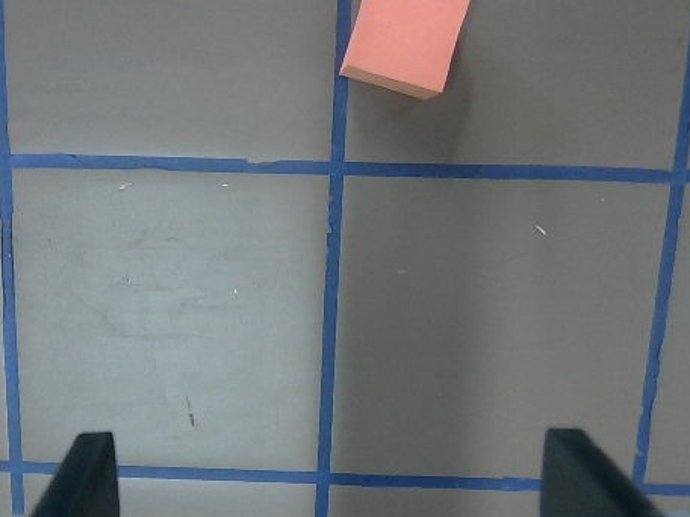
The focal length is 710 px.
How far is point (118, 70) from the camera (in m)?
0.494
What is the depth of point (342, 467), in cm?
54.4
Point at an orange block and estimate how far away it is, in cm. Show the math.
Location: (410, 17)
Edges: (355, 19), (452, 48)
Span in the image = sqrt((452 - 355)^2 + (48 - 19)^2) = 101 px
True span ≈ 6.1 cm
Distance from the camera = focal length * true span / span in the image = 710 * 6.1 / 101 = 42.9 cm
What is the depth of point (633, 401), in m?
0.528
